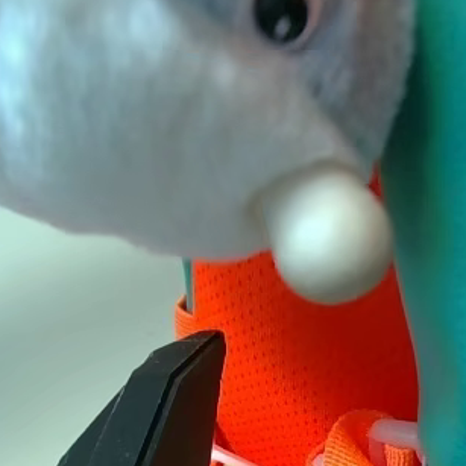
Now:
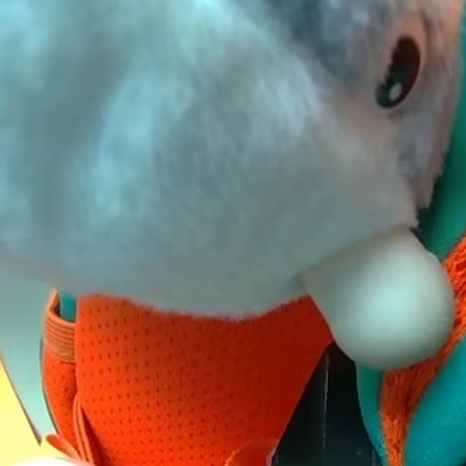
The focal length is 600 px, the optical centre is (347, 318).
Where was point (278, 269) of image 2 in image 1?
moved
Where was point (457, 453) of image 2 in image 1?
moved
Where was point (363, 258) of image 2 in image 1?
moved
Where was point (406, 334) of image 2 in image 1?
moved
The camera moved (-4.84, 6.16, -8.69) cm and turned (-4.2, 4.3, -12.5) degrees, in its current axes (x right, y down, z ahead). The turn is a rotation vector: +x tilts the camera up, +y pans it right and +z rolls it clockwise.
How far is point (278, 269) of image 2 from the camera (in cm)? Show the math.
Match in image 1: it moved, so can't triangulate
Depth by eye ≈ 7.7 cm
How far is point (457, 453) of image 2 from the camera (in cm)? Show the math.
Match in image 1: it moved, so can't triangulate
Depth by eye ≈ 8.4 cm
